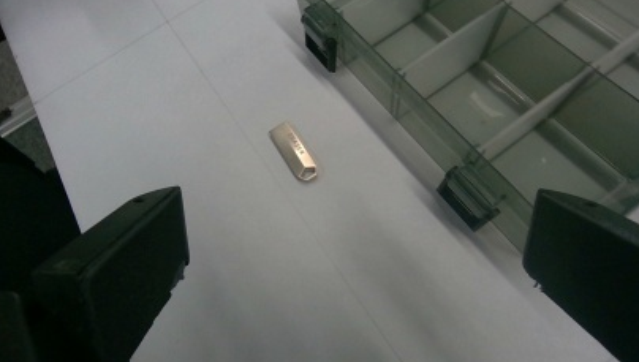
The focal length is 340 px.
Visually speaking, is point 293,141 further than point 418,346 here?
Yes

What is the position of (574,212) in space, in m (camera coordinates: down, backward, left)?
(0.007, -0.075, -0.057)

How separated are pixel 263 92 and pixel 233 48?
0.043m

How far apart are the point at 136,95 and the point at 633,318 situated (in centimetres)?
25.1

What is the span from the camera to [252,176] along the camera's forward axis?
19.1cm

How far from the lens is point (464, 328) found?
15.0 cm

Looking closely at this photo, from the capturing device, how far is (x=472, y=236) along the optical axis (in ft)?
0.535

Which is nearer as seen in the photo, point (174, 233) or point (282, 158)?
point (174, 233)

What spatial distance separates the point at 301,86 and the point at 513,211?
13.3 centimetres

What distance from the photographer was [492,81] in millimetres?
187

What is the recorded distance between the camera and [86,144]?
21.4cm

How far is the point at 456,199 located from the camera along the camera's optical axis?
0.156 meters

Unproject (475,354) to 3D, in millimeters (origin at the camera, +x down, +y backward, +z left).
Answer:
(75, -146, -67)

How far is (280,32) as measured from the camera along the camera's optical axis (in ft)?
0.732

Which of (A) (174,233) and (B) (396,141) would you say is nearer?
(A) (174,233)

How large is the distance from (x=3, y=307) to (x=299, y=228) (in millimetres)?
132

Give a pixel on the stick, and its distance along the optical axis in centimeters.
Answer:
(294,152), 18.7 centimeters

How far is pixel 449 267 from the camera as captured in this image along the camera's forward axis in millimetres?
160
